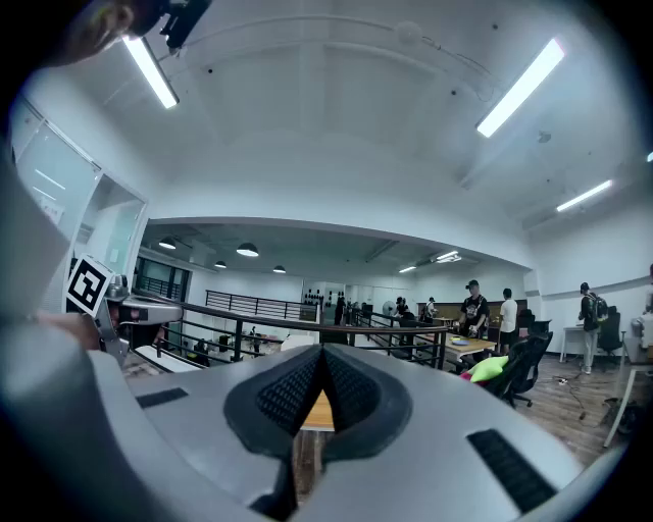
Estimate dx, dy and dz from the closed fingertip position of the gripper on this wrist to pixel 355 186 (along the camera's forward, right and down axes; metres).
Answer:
(1.793, 0.389, -1.160)

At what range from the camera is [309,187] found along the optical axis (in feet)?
6.017

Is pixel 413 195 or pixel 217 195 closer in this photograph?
pixel 217 195

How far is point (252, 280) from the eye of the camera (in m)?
6.423

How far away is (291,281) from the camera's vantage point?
259.01 inches

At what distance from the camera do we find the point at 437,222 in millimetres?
1906

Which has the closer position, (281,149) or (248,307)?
(281,149)

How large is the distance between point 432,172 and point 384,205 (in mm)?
1347

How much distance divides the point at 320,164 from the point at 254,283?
587.4 cm

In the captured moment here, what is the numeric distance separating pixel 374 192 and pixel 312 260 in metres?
4.724

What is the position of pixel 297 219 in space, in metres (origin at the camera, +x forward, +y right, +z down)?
(1.717, -0.342, -0.566)

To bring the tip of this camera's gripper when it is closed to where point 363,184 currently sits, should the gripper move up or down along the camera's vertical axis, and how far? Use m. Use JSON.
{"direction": "up", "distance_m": 1.211}

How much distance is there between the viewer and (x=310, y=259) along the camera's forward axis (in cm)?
641.5

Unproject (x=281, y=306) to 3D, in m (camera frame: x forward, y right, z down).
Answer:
(6.556, -2.027, 1.668)

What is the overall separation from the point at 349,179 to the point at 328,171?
0.315 m

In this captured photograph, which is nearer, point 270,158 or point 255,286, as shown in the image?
point 270,158

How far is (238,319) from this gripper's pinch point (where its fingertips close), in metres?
1.781

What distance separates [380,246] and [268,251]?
4.532 meters

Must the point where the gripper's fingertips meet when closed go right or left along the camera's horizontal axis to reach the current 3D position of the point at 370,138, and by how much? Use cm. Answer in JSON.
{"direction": "right", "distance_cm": 67.9}

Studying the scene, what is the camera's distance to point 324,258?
645.5 cm

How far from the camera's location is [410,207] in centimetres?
191.4

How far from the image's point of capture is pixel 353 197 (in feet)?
6.103

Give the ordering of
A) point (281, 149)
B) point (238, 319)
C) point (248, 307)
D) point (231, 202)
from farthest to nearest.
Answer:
point (248, 307) > point (281, 149) > point (231, 202) > point (238, 319)

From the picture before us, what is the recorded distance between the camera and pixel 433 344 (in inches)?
69.26

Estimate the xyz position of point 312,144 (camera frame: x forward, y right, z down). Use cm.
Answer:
(195.0, -21.6, -187.9)

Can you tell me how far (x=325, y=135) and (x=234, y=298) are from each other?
6.959 metres

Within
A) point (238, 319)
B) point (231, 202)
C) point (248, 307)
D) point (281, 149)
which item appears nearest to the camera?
point (238, 319)
